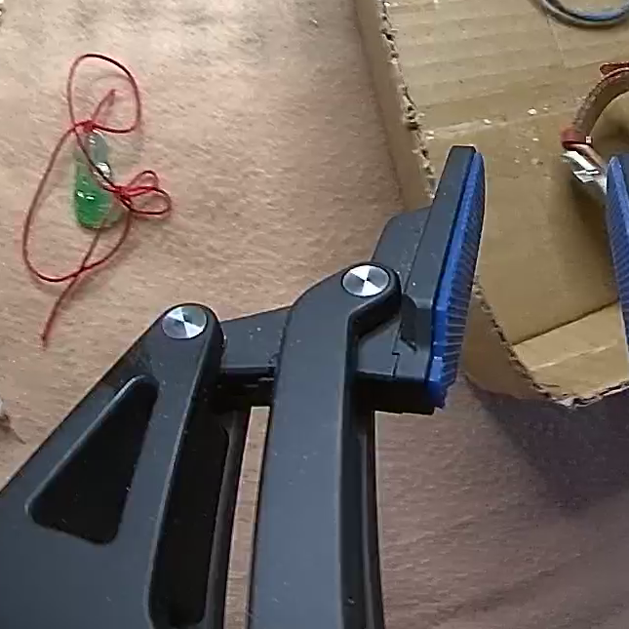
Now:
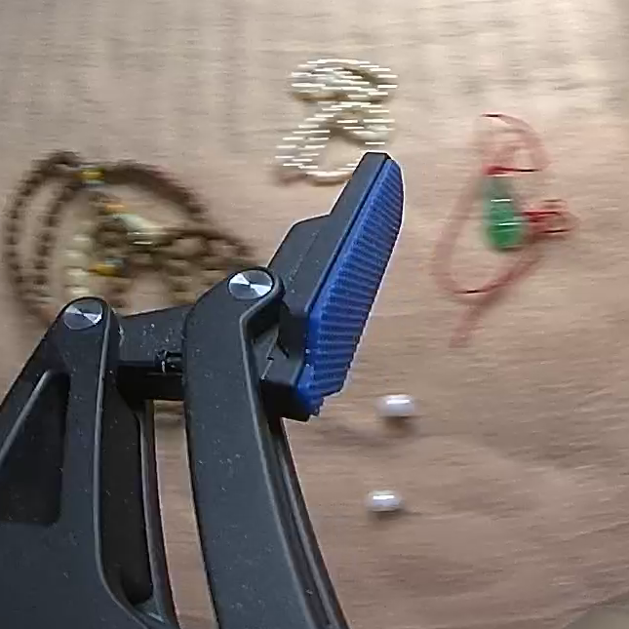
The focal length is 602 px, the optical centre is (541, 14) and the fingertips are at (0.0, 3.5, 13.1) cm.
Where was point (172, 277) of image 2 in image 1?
out of view
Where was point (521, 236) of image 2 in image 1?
[109, 214]
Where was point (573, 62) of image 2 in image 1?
out of view
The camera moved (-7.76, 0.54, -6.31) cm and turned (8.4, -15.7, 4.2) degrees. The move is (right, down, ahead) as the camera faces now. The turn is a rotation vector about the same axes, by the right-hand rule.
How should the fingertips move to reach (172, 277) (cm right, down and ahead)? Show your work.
Same point in image 1: out of view, so can't triangulate
Estimated depth ~ 18.1 cm
Right of the camera ~ -14.0 cm
Down from the camera ~ 10.0 cm
From the fingertips = (right, down, depth) - fingertips = (-14.0, 10.0, 18.1) - (0.0, 3.5, 13.1) = (-14.0, 6.5, 5.0) cm
Is that point where the fingertips would close? no
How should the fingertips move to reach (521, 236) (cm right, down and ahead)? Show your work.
Same point in image 1: (109, 214)
Lens distortion: too large to triangulate
Estimated depth ~ 22.5 cm
Right of the camera ~ -0.8 cm
Down from the camera ~ 8.7 cm
From the fingertips = (right, down, depth) - fingertips = (-0.8, 8.7, 22.5) - (0.0, 3.5, 13.1) = (-0.8, 5.2, 9.4) cm
Is that point where the fingertips would close? no
